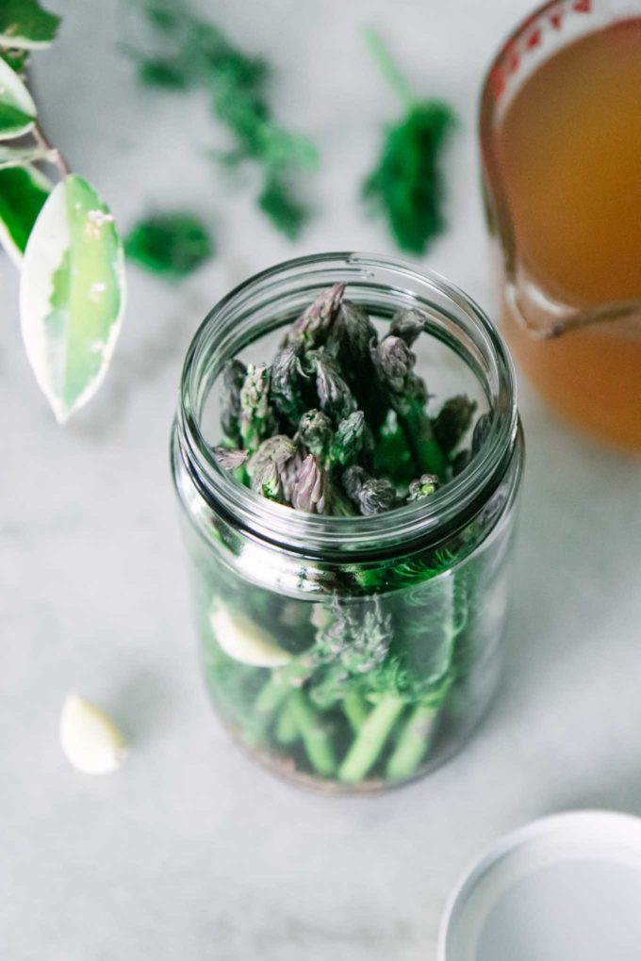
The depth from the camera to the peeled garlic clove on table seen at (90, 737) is 544 millimetres.
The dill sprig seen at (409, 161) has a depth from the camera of 625 millimetres.
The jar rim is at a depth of 440 millimetres.
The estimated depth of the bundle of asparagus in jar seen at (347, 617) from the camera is 477 millimetres.
